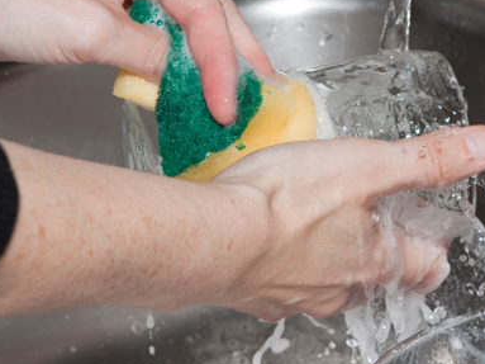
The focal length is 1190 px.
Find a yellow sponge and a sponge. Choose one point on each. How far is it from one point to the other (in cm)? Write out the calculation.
Yellow sponge: pixel (256, 136), depth ≈ 49.9 cm
Sponge: pixel (193, 116), depth ≈ 49.5 cm
Offset in the image plane ≈ 2.7 cm
Depth offset = 49.9 - 49.5 = 0.4 cm
Distance = sqrt(offset in the image plane^2 + depth offset^2) = sqrt(2.7^2 + 0.4^2) = 2.7 cm
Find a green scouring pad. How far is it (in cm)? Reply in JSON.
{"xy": [189, 100], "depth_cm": 50.0}
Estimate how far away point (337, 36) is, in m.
0.70
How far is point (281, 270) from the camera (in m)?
0.48
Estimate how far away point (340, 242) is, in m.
0.49
